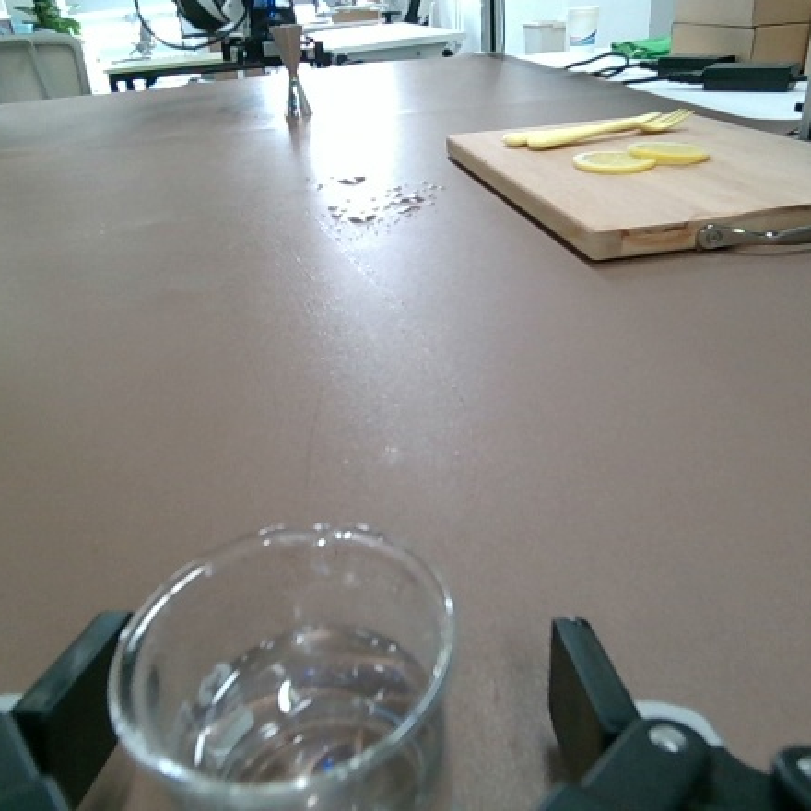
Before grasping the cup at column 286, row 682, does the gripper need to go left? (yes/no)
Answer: Yes
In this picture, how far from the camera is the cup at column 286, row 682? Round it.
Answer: About 6 inches
